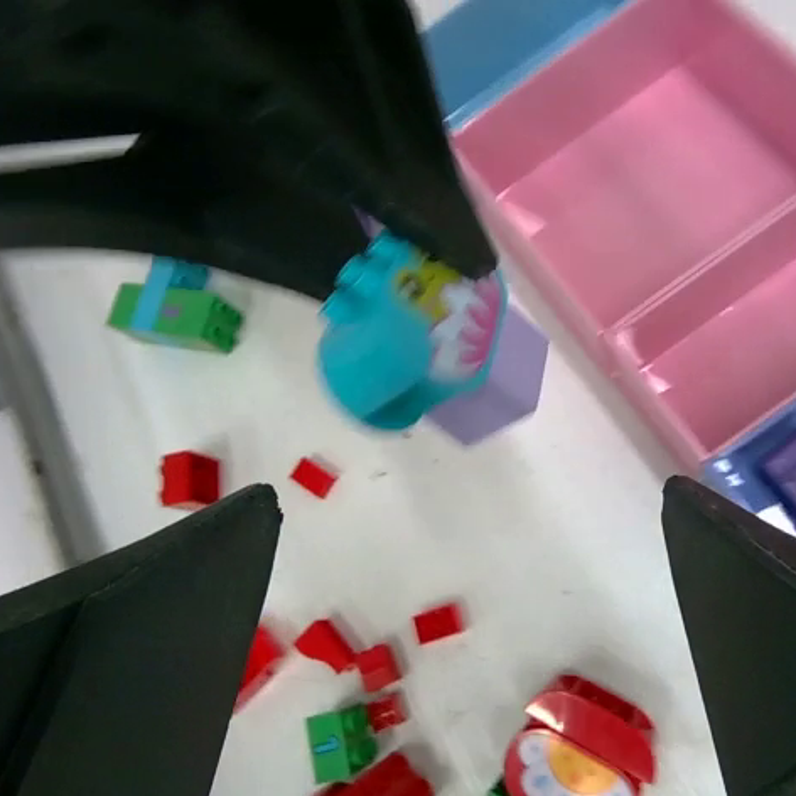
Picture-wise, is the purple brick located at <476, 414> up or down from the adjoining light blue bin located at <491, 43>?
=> Down.
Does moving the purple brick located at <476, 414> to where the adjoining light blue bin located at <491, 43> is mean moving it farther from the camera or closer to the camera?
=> Farther.
